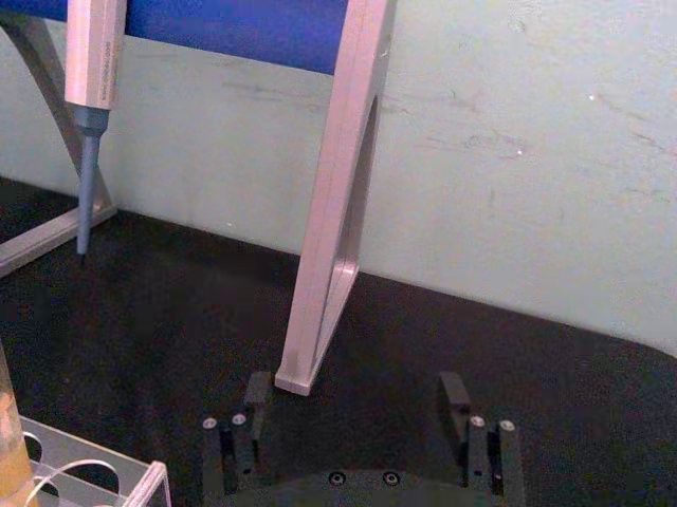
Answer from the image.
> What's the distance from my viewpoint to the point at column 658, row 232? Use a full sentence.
The point at column 658, row 232 appears at a camera distance of 14.1 inches.
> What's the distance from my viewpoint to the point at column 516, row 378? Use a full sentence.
The point at column 516, row 378 appears at a camera distance of 13.3 inches.
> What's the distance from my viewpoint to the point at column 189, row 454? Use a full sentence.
The point at column 189, row 454 appears at a camera distance of 9.9 inches.
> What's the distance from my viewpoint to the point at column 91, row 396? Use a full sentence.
The point at column 91, row 396 appears at a camera distance of 10.8 inches.
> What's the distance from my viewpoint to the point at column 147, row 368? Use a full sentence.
The point at column 147, row 368 appears at a camera distance of 11.8 inches.
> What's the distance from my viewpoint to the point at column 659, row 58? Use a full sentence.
The point at column 659, row 58 appears at a camera distance of 11.8 inches.
